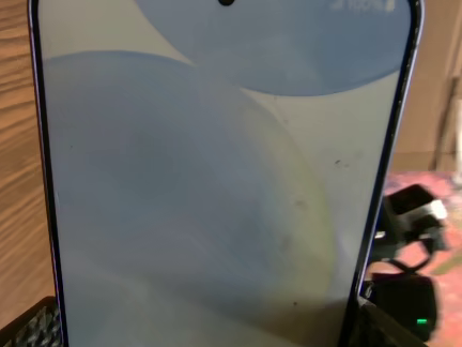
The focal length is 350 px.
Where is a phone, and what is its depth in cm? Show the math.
Pixel: (220, 102)
Edges: (46, 192), (380, 192)
Span in pixels = 380 − 46 = 334 px
Real span ≈ 7.8 cm
Distance from the camera = focal length × real span ÷ span in pixels = 350 × 7.8 ÷ 334 = 8.2 cm
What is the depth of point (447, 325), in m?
1.039
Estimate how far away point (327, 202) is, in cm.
8.2
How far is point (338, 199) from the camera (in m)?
0.082
